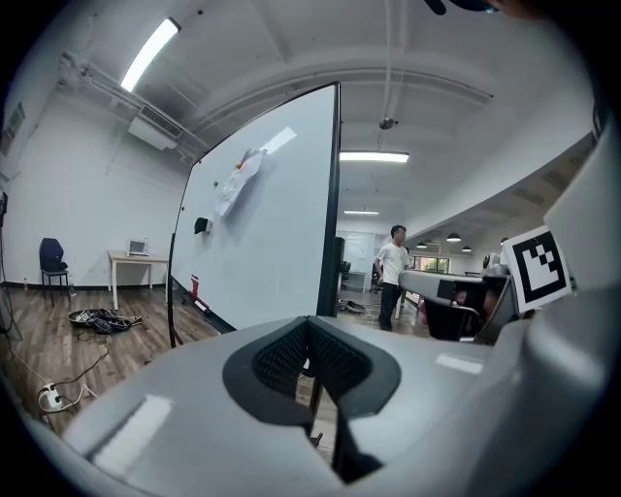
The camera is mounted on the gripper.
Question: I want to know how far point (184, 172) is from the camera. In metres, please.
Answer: Approximately 2.44 m.

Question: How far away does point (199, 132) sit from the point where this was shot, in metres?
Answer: About 2.04 m from the camera.

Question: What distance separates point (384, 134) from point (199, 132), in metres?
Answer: It's about 3.59 m.

